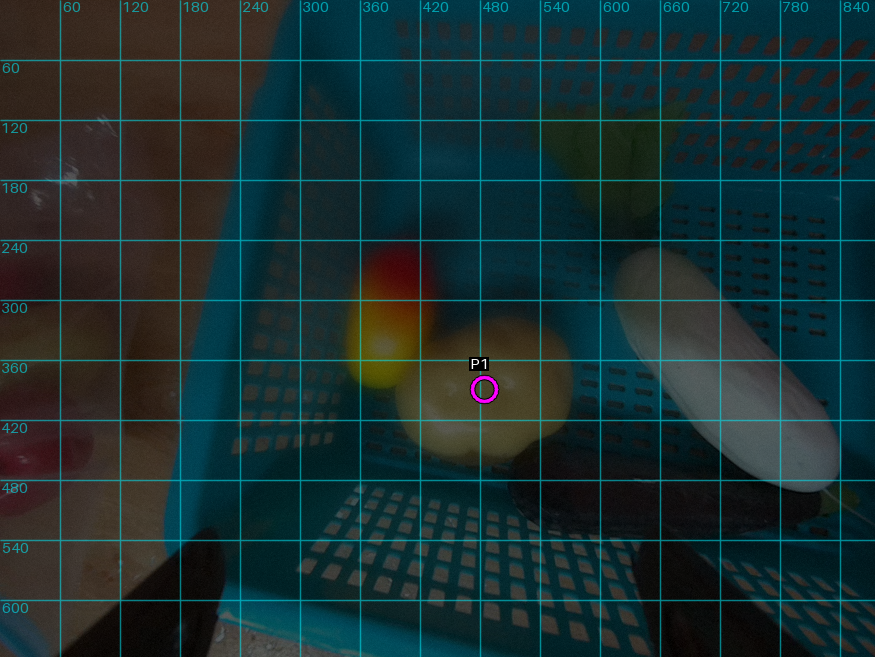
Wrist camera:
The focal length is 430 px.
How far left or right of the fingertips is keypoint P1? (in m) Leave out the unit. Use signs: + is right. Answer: +0.027
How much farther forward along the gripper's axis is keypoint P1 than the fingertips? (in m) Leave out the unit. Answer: 0.106
